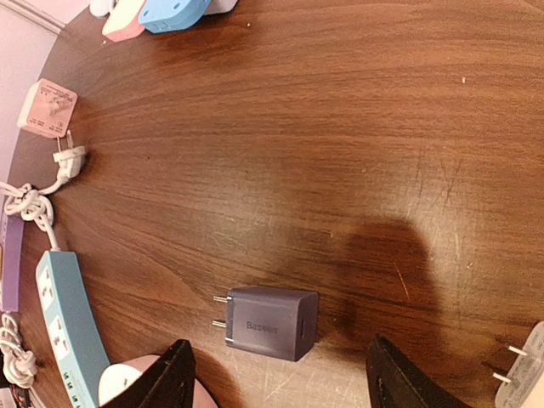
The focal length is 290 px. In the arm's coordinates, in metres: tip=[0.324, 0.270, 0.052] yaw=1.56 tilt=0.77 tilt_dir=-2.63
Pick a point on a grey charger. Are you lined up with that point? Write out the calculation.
Grey charger: at (270, 322)
Going straight down, the gripper lands at: (294, 348)
Error right in the picture ≈ -0.010 m
Error up in the picture ≈ 0.010 m
Picture right, in the arm's axes = (cos(yaw), sin(yaw)) = (cos(1.56), sin(1.56)) = (0.011, 1.000)
Picture up, in the arm's axes = (-sin(yaw), cos(yaw)) = (-1.000, 0.011)
Move = error right × picture right + error up × picture up = -0.010 × (0.011, 1.000) + 0.010 × (-1.000, 0.011) = (-0.010, -0.010) m
New position = tip + move = (0.324, 0.270) + (-0.010, -0.010) = (0.314, 0.260) m
Distance to move = √((-0.010)² + (-0.010)²) = 0.014 m
Lined up (within 0.02 m)? 0.014 < 0.02, so yes
